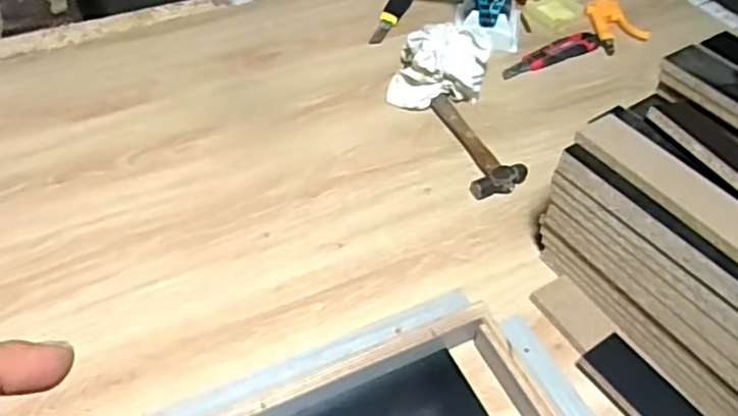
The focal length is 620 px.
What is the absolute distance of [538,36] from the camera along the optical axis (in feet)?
3.352

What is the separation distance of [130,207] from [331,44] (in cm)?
42.5

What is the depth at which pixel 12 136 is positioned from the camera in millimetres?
866

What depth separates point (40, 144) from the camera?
0.854m

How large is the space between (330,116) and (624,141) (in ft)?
1.394

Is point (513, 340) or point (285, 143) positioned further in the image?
point (285, 143)

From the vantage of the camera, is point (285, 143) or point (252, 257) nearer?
point (252, 257)

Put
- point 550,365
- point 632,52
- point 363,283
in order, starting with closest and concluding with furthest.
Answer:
point 550,365, point 363,283, point 632,52

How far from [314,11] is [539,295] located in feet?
2.093

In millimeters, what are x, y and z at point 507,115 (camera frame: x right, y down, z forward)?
(199, -133, 892)

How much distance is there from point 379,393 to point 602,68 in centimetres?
65.0

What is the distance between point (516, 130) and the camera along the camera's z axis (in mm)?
872

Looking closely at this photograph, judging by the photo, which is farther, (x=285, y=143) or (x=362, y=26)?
(x=362, y=26)

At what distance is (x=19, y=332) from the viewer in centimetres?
64.4

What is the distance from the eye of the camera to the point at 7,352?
0.178 meters

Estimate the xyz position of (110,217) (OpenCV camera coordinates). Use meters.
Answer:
(-0.317, 0.012, 0.759)

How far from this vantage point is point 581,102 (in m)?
0.902

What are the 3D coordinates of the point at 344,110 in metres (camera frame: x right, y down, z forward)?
(-0.036, -0.141, 0.898)

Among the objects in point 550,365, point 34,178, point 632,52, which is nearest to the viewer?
point 550,365

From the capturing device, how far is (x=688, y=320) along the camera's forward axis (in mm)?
565

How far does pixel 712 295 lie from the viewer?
53.5 cm

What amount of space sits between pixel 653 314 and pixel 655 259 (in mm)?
66

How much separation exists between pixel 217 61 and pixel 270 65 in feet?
0.284
